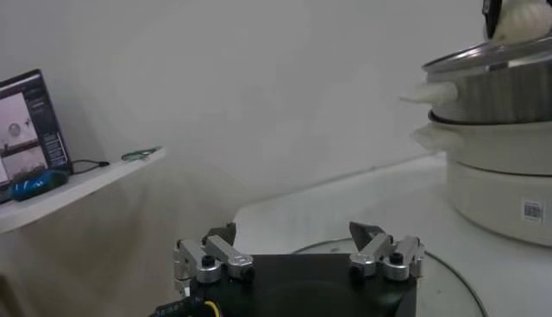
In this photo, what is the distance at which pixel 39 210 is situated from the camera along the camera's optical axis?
34.6cm

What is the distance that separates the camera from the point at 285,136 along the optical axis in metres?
0.700

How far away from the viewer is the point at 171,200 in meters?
0.781

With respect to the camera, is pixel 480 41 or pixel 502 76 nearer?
pixel 502 76

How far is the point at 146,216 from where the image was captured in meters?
0.802

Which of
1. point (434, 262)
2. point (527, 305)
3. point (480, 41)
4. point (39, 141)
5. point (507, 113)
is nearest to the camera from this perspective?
point (527, 305)

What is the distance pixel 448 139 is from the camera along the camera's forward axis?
348 mm

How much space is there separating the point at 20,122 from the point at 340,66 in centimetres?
76.1

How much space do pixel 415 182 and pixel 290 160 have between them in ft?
0.956

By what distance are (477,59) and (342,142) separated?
409mm

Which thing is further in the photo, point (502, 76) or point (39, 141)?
point (39, 141)

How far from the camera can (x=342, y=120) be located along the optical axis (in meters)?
0.675

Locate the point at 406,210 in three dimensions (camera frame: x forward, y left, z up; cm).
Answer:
(46.7, -21.2, -8.2)

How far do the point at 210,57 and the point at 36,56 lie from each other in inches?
18.16

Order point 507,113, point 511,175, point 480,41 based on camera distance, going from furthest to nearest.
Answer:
point 480,41
point 511,175
point 507,113

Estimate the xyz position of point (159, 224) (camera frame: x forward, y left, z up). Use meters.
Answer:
(0.804, 0.341, -0.180)

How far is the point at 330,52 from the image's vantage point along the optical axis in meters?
0.638

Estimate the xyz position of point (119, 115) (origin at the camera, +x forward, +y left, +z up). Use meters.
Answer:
(0.735, 0.416, 0.118)

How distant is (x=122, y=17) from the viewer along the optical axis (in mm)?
669

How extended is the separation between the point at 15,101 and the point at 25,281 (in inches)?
24.43

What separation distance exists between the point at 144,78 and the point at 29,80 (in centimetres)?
24.6

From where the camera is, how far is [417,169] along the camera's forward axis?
606mm

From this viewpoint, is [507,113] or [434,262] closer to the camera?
[507,113]
